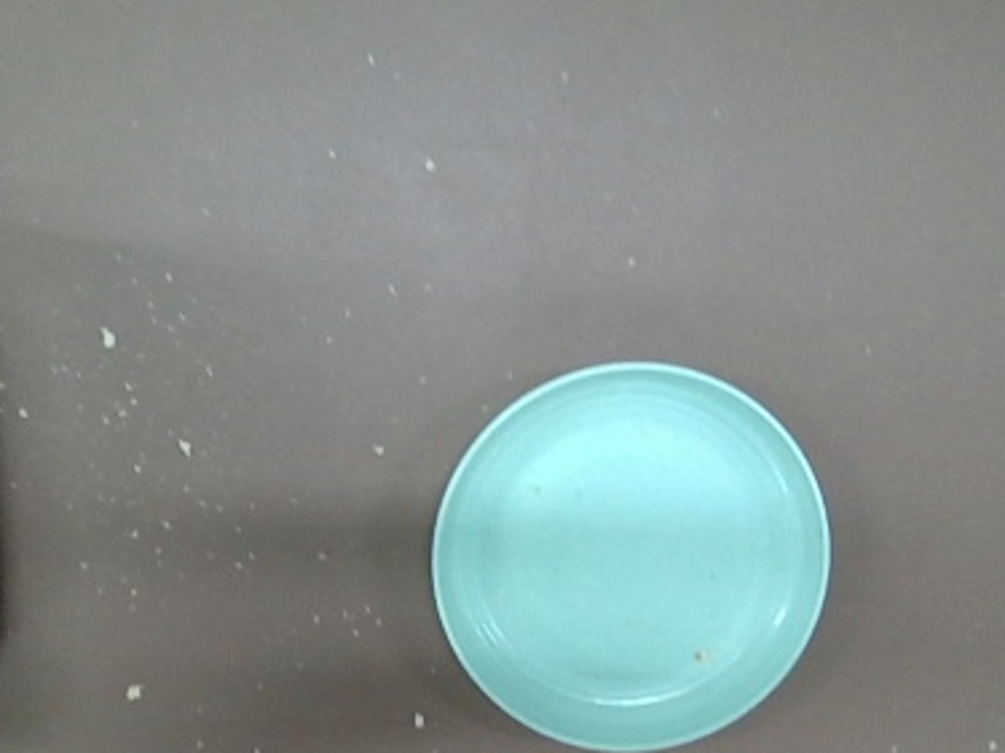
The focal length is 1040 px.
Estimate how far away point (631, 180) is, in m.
0.507
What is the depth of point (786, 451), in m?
0.512
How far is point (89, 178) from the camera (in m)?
0.502
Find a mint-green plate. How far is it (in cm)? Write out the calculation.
Pixel: (631, 545)
Edge pixels: (432, 557), (829, 557)
Span in the image = 829 − 432 = 397 px
Physical span ≈ 19.9 cm
Distance from the camera = focal length × physical span ÷ span in the image = 1040 × 19.9 ÷ 397 = 52.1 cm
